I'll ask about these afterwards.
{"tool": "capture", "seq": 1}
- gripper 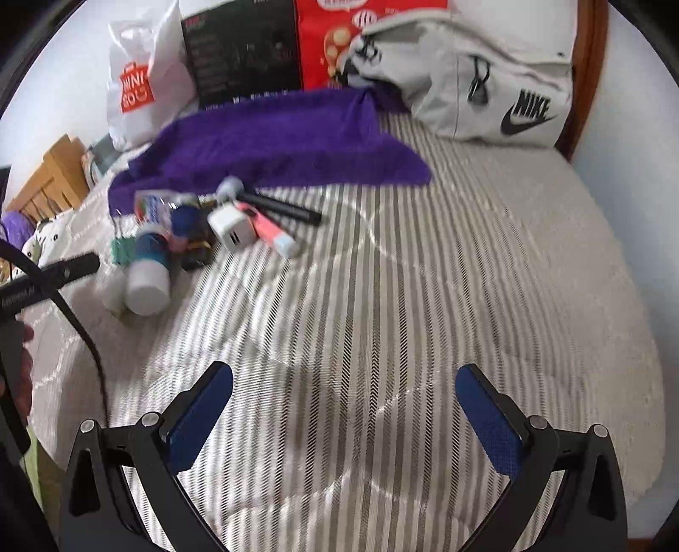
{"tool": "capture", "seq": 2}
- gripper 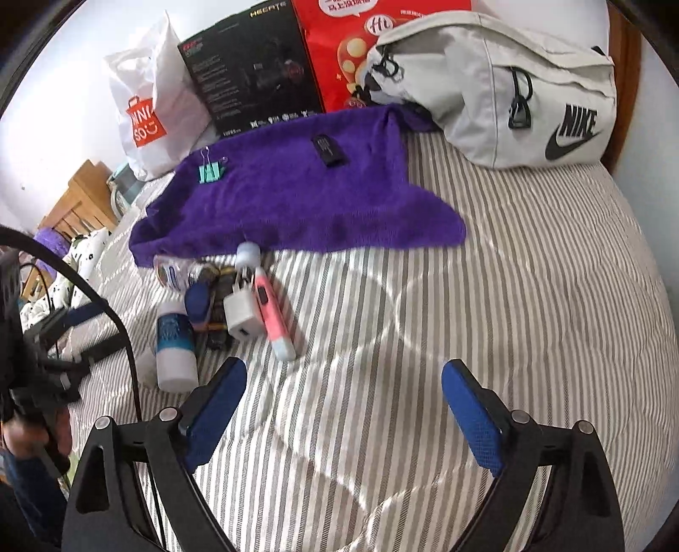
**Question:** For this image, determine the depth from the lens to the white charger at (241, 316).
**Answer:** 17.8 cm.

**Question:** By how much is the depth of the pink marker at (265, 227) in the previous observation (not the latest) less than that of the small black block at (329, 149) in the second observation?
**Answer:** 9.7 cm.

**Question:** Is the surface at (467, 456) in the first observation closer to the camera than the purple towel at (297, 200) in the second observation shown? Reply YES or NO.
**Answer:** YES.

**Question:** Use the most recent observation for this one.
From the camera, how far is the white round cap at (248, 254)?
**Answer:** 21.5 cm.

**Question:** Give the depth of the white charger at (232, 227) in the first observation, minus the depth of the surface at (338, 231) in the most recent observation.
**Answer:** -2.7 cm.

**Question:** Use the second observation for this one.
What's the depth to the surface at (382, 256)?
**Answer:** 20.7 cm.

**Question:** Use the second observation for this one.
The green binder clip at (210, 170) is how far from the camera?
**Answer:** 31.6 cm.

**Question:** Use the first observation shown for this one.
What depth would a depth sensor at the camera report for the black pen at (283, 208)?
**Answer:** 19.7 cm.

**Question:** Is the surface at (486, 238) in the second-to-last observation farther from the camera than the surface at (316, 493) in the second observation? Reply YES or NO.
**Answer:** YES.

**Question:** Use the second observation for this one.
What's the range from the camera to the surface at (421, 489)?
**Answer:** 12.1 cm.

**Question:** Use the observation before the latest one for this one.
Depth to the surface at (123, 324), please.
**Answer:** 15.7 cm.

